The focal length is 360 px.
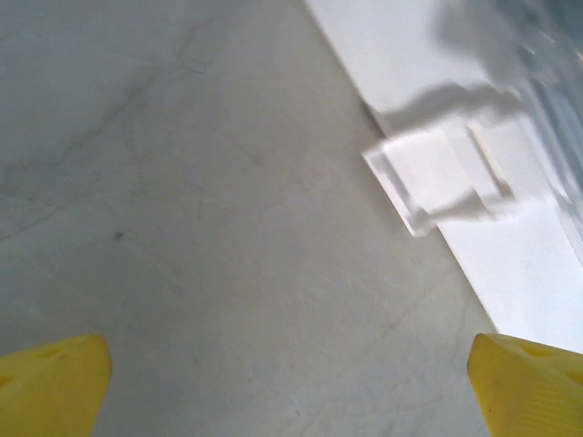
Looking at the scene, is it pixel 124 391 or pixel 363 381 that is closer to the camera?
pixel 124 391

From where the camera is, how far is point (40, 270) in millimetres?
113

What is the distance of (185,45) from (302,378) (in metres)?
0.144

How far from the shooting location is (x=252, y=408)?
13.9 centimetres

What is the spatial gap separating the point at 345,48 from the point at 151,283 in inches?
5.39

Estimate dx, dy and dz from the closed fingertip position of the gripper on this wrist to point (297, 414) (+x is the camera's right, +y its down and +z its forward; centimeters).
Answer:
(0.4, 4.6, 5.4)

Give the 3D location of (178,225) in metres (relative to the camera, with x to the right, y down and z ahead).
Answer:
(-0.040, 0.002, 0.133)

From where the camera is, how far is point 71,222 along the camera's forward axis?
0.118m

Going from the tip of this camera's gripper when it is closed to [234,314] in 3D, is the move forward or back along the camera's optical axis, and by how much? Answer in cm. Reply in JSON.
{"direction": "forward", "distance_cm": 4.7}

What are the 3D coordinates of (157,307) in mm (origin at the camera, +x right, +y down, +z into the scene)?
(-46, 31, 127)

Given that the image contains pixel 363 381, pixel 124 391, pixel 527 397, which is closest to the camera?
pixel 527 397

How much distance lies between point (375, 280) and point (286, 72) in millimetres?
105

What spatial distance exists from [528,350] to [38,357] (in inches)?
4.26

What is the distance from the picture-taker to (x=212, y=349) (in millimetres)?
134

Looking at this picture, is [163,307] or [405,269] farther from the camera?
[405,269]

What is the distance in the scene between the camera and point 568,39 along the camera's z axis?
0.130 meters

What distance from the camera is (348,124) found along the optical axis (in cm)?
17.3

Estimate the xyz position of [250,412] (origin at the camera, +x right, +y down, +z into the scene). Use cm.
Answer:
(-1.4, 7.5, 13.9)

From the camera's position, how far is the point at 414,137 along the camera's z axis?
15.5 cm

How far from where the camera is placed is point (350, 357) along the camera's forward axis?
0.529 feet

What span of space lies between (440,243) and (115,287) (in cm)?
16.0

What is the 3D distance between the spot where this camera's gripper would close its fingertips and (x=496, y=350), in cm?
5.0

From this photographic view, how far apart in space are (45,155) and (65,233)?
0.087ft

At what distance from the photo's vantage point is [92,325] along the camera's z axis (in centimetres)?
11.8

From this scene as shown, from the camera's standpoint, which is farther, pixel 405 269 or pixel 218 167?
pixel 405 269

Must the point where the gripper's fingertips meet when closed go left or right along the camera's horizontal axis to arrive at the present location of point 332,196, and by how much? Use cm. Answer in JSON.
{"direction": "right", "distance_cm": 2.0}

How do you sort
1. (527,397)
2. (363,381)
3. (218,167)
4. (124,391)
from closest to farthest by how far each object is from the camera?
1. (527,397)
2. (124,391)
3. (218,167)
4. (363,381)
